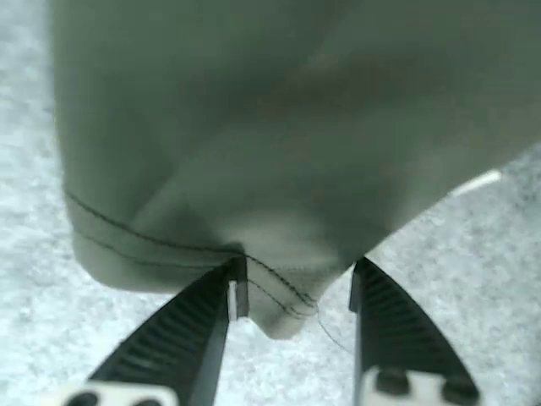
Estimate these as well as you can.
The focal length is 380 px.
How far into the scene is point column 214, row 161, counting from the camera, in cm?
~10.5 centimeters
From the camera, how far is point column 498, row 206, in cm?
~12.9 centimeters
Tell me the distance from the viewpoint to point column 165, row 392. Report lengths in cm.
~7.4 centimeters
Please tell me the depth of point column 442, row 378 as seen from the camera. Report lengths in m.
~0.076 meters
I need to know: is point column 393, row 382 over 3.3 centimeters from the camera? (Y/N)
Y
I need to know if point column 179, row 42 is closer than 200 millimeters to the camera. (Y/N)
Y
